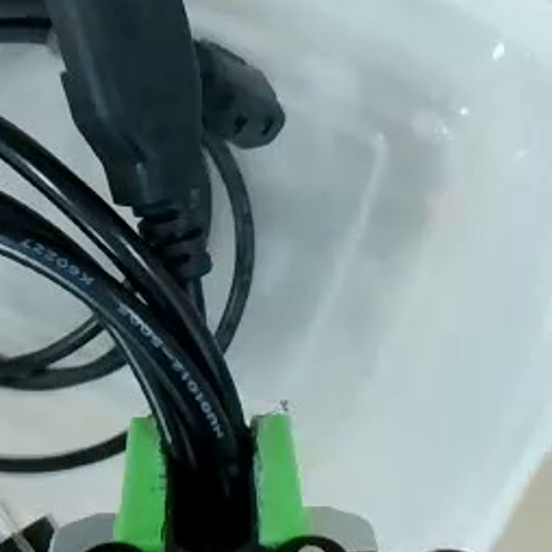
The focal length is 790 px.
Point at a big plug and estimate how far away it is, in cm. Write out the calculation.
Pixel: (131, 88)
Edges: (86, 137), (202, 110)
Size in pixels = √((202 − 86)² + (137 − 110)²) = 119 px
Real size ≈ 2.0 cm
Depth = focal length × real size / size in pixels = 790 × 2.0 / 119 = 13.3 cm
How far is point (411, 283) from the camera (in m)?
0.274
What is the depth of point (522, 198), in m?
0.260
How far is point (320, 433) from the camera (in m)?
0.296
